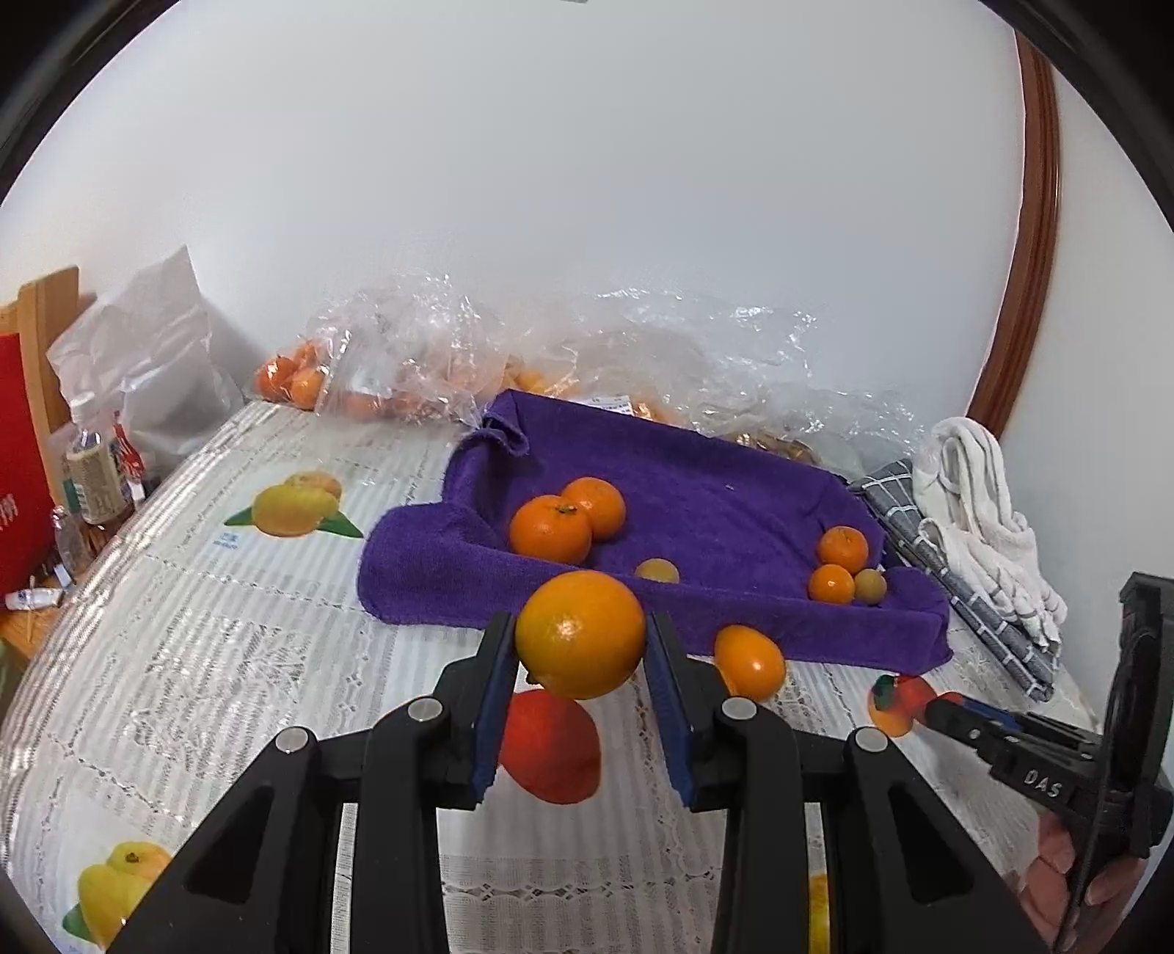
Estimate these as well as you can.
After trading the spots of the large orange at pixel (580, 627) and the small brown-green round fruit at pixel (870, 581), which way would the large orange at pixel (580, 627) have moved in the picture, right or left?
right

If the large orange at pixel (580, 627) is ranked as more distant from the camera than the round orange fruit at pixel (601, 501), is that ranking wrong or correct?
wrong

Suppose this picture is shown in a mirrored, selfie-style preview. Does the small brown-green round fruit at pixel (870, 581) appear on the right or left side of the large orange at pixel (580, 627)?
left

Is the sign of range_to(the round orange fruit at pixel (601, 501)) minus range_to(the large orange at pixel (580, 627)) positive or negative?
positive

